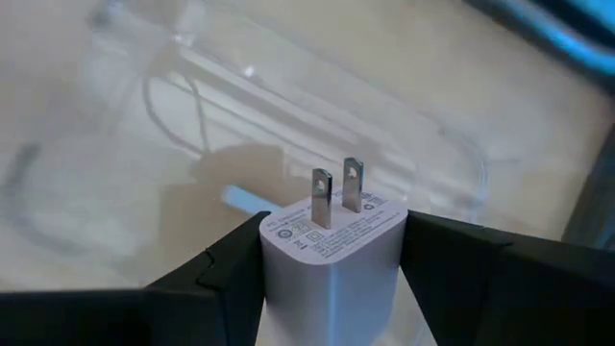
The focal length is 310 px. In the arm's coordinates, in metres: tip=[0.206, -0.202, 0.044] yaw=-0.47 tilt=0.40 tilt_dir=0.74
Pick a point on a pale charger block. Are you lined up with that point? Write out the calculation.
Pale charger block: pixel (332, 245)
Spot straight below the gripper: (336, 224)
Error right in the image: about -0.008 m
Error up in the image: about -0.001 m
Image right, in the arm's axes = (cos(yaw), sin(yaw)) = (cos(-0.47), sin(-0.47)) = (0.892, -0.453)
Image up, in the arm's axes = (-sin(yaw), cos(yaw)) = (0.453, 0.892)
Move = error right * image right + error up * image up = -0.008 * (0.892, -0.453) + (-0.001) * (0.453, 0.892) = (-0.008, 0.003) m
Target = tip + move = (0.206, -0.202) + (-0.008, 0.003) = (0.198, -0.199) m
Distance to move = sqrt((-0.008)^2 + 0.003^2) = 0.009 m
Lined up (within 0.02 m)? 0.009 < 0.02, so yes
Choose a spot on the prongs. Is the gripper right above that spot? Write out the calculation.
Prongs: pixel (323, 204)
Spot straight below the gripper: (336, 224)
Error right in the image: about -0.009 m
Error up in the image: about 0.009 m
Image right, in the arm's axes = (cos(yaw), sin(yaw)) = (cos(-0.47), sin(-0.47)) = (0.892, -0.453)
Image up, in the arm's axes = (-sin(yaw), cos(yaw)) = (0.453, 0.892)
Move = error right * image right + error up * image up = -0.009 * (0.892, -0.453) + 0.009 * (0.453, 0.892) = (-0.004, 0.012) m
Target = tip + move = (0.206, -0.202) + (-0.004, 0.012) = (0.202, -0.190) m
Distance to move = sqrt((-0.004)^2 + 0.012^2) = 0.013 m
Lined up (within 0.02 m)? 0.013 < 0.02, so yes
